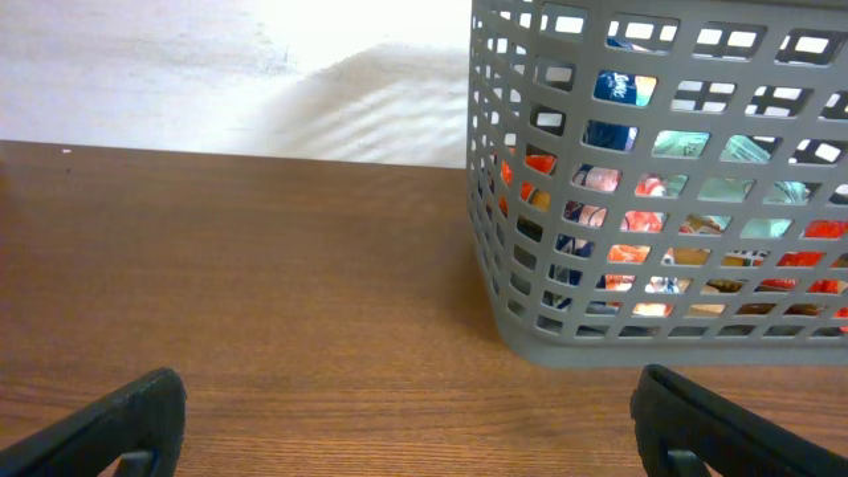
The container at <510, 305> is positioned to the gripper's right.
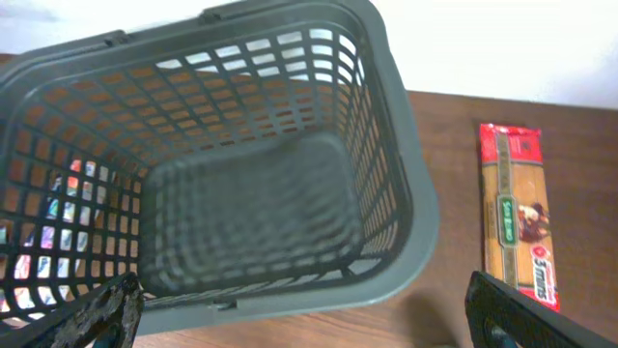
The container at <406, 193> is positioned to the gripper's right.
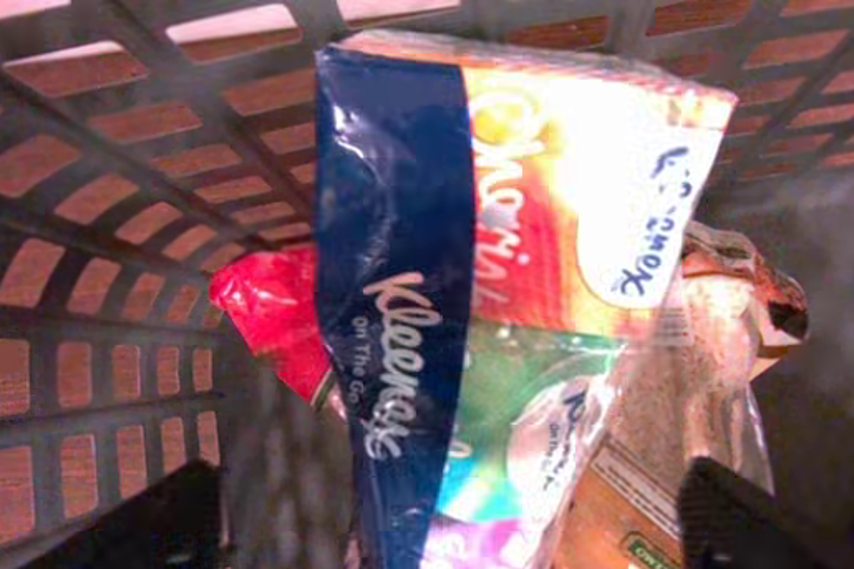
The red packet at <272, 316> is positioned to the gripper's left.
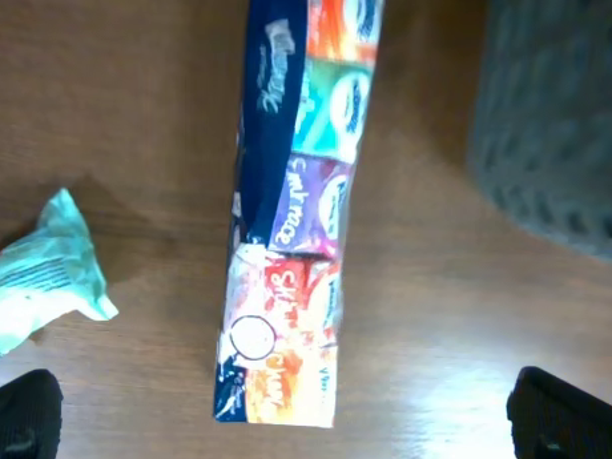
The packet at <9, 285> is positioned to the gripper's left.
